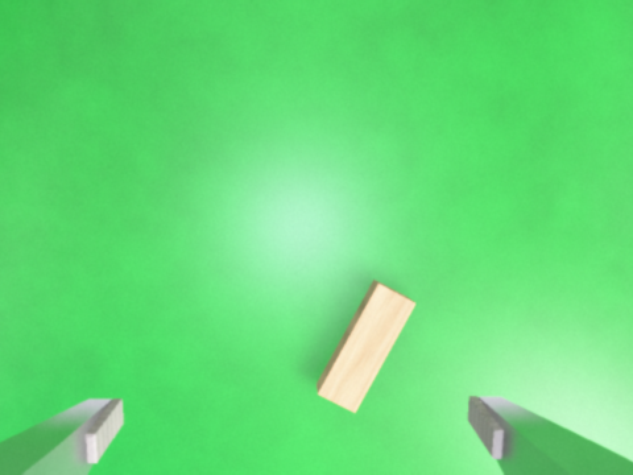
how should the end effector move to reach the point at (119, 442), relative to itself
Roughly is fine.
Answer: 94 millimeters left, 78 millimeters down and 112 millimeters forward
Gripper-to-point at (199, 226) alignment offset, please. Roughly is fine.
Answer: 50 millimeters left and 35 millimeters up
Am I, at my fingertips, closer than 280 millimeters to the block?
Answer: yep
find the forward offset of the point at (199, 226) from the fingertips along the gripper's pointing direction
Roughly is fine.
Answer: 121 millimeters
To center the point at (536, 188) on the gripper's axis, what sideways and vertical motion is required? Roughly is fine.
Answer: 126 millimeters right and 54 millimeters up
